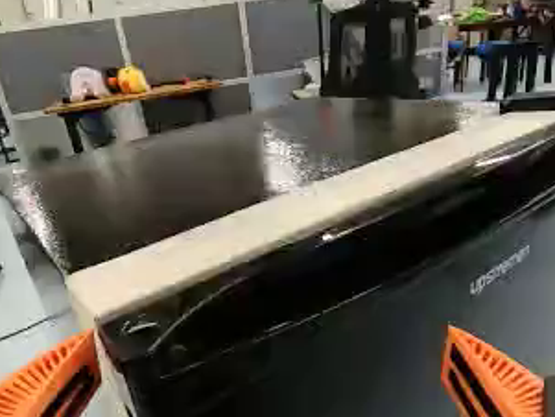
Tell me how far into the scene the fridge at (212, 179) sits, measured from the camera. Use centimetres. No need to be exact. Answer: roughly 31 centimetres
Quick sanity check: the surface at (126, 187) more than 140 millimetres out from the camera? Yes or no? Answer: yes
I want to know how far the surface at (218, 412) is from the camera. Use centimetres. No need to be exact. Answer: roughly 16 centimetres
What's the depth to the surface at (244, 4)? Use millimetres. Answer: roughly 3096 millimetres
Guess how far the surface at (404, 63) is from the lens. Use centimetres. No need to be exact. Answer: roughly 196 centimetres
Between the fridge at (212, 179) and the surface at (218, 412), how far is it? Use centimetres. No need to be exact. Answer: roughly 18 centimetres
